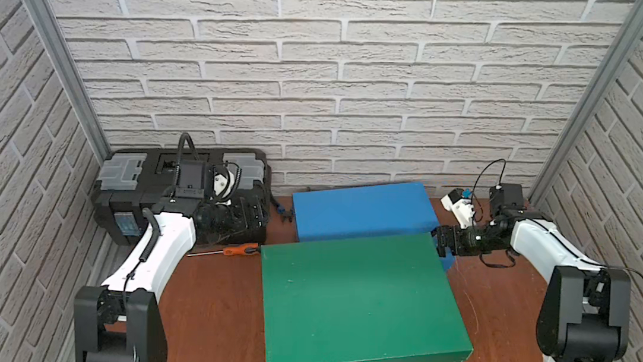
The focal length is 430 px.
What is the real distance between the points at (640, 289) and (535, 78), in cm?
50.7
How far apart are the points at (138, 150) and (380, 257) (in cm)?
71.3
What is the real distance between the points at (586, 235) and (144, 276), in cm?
101.4
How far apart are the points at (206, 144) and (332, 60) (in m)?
0.394
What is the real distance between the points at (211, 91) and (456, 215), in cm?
63.1
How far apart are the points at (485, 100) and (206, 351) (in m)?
0.874
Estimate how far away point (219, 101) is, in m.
1.039
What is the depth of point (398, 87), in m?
1.010
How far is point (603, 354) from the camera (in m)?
0.570
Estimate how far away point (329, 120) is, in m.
1.085
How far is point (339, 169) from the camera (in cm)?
119.6
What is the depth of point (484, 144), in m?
1.136
